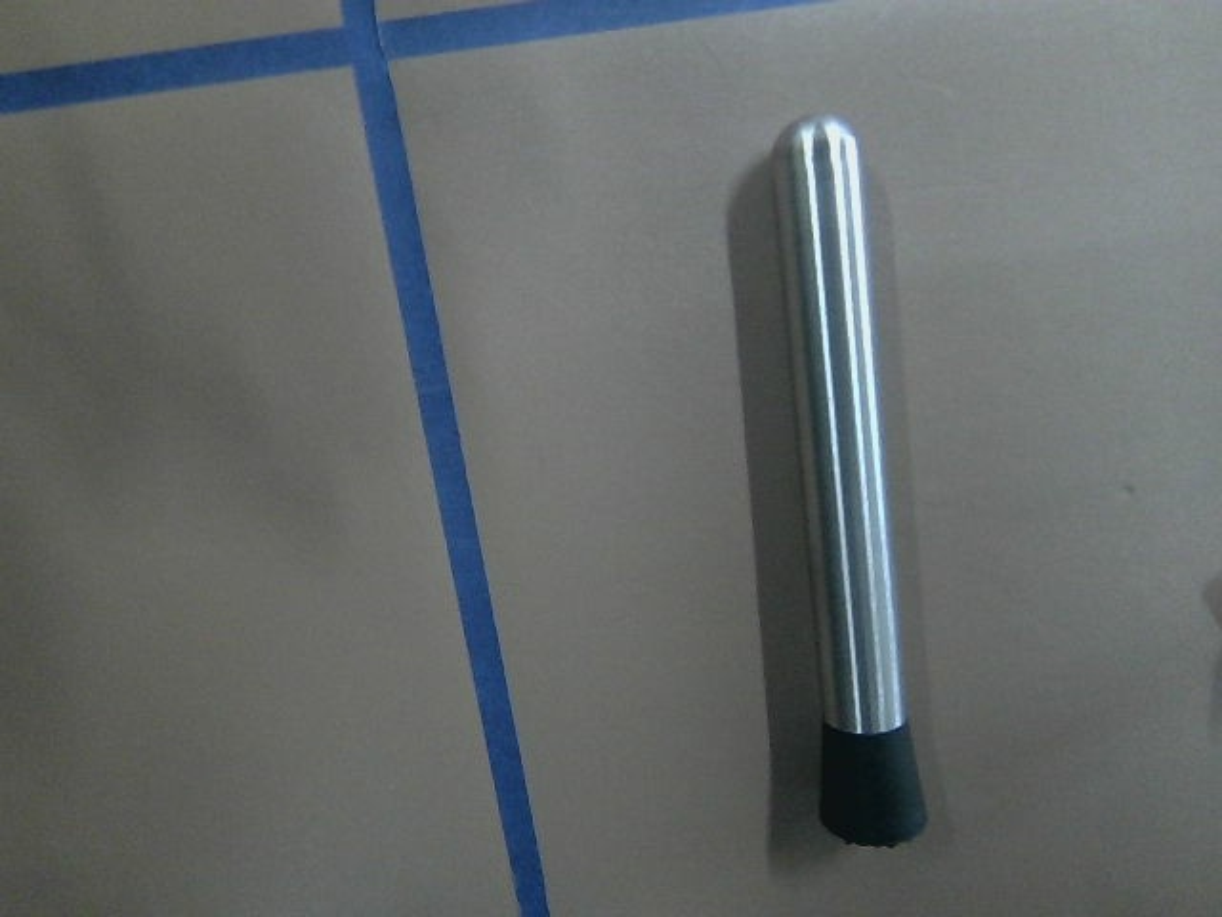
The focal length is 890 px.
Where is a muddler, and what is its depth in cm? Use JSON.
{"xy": [841, 480], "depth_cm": 24.9}
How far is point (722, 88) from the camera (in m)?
0.24
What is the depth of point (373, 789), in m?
0.27
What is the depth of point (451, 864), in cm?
28.0
